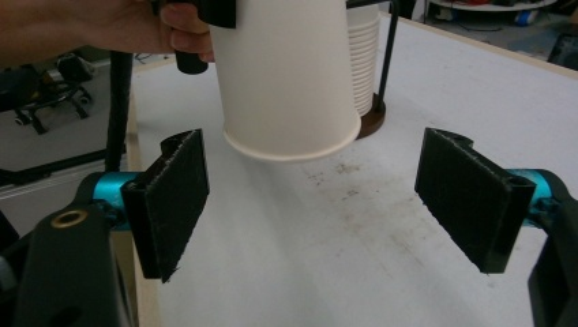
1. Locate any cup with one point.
column 286, row 75
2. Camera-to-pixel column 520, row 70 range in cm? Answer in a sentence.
That's 39.1 centimeters.
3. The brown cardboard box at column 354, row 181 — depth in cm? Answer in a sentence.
This image doesn't seem to have a brown cardboard box in it.
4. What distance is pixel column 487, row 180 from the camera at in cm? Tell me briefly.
Approximately 7.7 centimeters.
